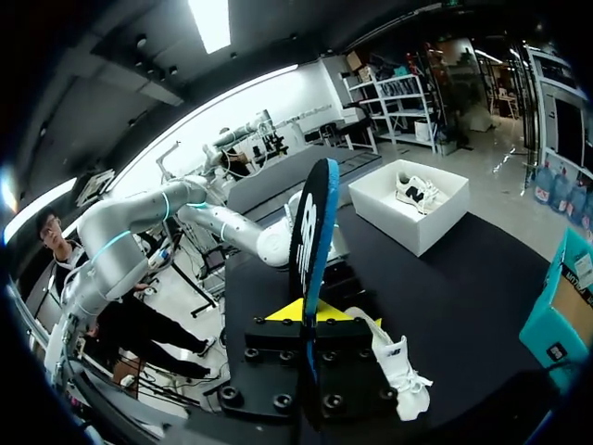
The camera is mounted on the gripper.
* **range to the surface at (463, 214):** 1.8 ft
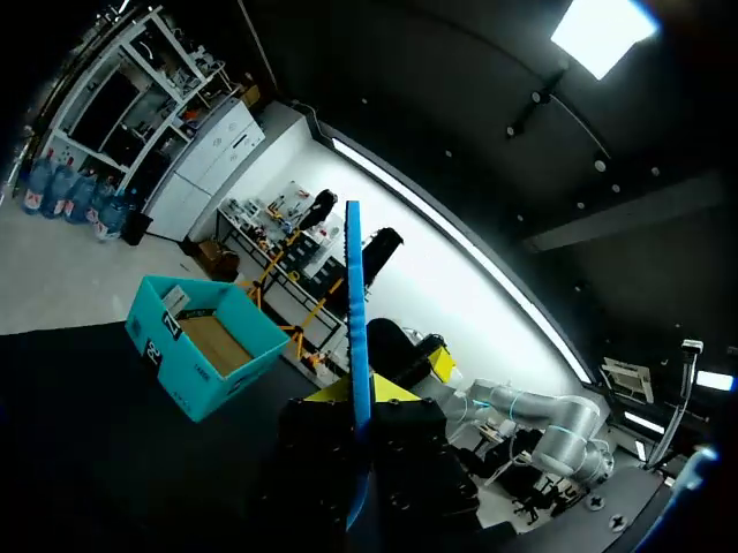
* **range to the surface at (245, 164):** 8.9 ft
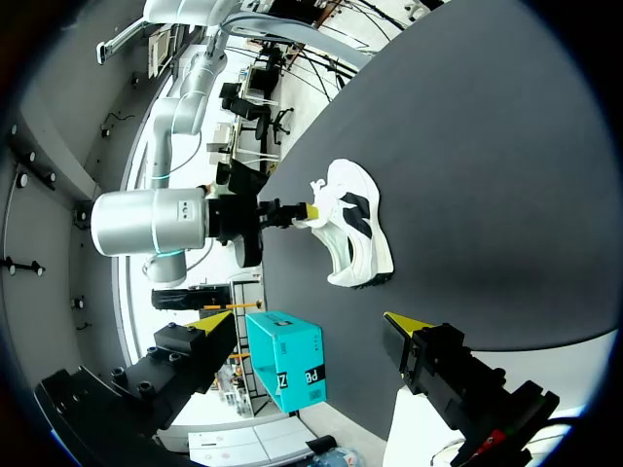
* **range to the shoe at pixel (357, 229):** 1.2 ft
